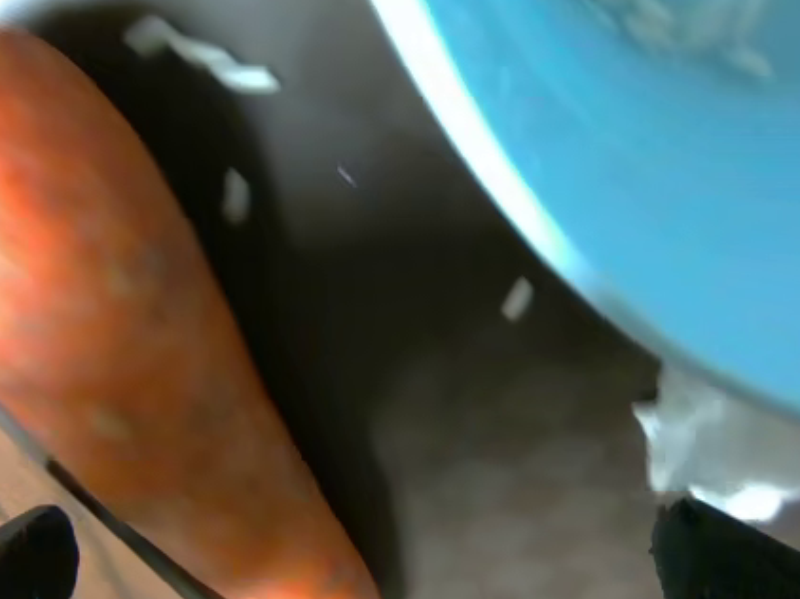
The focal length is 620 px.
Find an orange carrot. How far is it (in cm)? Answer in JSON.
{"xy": [78, 336], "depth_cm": 6.1}
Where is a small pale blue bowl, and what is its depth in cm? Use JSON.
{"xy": [742, 165], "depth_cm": 6.4}
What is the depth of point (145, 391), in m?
0.07
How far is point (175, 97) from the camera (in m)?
0.07
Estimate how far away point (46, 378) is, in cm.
6.2
